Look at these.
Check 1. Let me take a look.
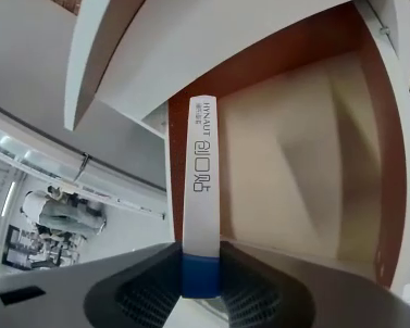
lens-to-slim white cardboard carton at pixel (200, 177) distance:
111mm.
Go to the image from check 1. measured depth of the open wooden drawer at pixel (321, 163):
194mm.
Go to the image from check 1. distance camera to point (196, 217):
103mm.
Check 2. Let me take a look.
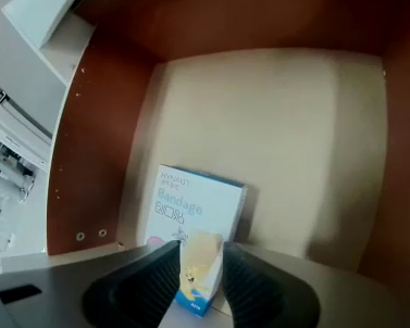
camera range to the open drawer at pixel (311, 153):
119mm.
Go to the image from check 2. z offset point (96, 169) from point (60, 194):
35mm.
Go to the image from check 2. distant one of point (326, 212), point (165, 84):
Point (165, 84).
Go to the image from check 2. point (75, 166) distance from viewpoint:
156mm.
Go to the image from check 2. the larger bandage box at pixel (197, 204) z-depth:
138mm.
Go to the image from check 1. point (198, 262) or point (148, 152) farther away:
Point (148, 152).
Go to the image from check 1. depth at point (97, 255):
2169mm.
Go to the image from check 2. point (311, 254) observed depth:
108mm.
